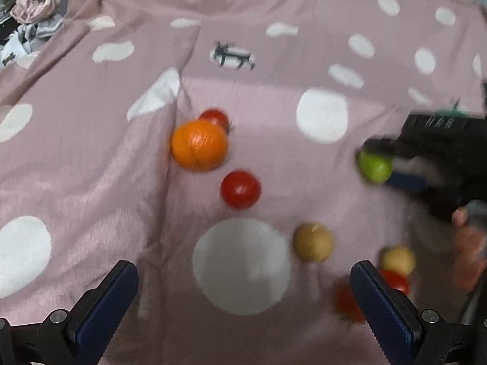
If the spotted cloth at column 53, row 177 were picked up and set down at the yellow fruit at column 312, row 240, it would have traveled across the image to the right.
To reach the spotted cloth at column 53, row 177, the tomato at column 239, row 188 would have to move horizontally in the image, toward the left.
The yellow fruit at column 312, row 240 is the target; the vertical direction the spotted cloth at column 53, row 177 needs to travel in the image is down.
